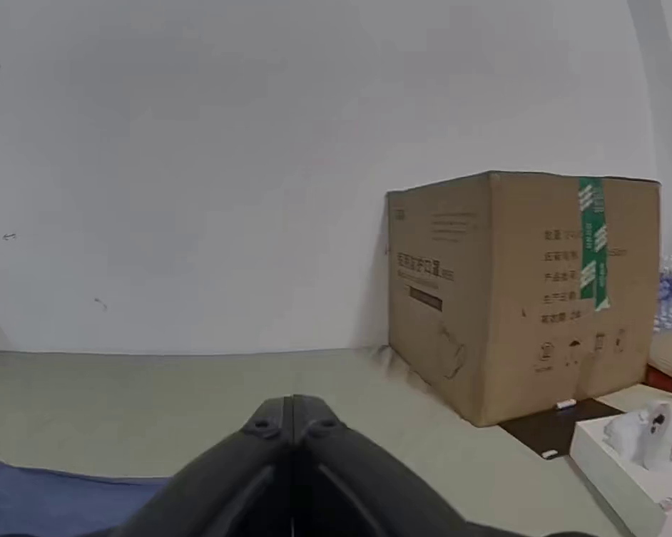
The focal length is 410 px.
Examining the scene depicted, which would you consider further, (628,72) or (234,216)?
(628,72)

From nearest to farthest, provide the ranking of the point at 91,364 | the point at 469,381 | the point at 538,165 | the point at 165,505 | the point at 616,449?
the point at 165,505 → the point at 616,449 → the point at 469,381 → the point at 91,364 → the point at 538,165

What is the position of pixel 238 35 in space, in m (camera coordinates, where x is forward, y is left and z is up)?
(1.104, 0.293, 0.732)

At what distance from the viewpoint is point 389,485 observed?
0.072 m

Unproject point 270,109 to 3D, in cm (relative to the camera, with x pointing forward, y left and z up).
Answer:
(115.4, 19.5, 48.3)

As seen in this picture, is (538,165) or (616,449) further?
(538,165)

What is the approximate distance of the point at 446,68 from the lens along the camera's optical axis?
1.250m

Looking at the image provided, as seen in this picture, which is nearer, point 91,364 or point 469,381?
point 469,381

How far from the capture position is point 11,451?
1.698ft

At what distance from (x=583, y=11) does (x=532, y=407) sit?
167.3 centimetres

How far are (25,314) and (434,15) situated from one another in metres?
1.741

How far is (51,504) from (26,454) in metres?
0.167

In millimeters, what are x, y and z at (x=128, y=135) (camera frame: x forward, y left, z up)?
(1074, 628, 400)

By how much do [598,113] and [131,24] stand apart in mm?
1820

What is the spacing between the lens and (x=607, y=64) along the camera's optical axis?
4.596ft

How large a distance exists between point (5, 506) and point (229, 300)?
34.03 inches

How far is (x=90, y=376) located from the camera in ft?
3.049

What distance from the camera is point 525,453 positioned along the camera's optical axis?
0.622 meters

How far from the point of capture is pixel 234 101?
1129mm

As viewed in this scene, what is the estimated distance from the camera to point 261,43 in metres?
1.122

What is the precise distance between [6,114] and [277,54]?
0.940 meters

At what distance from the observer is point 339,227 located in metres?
1.242

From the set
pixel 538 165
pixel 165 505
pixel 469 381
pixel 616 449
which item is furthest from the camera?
pixel 538 165
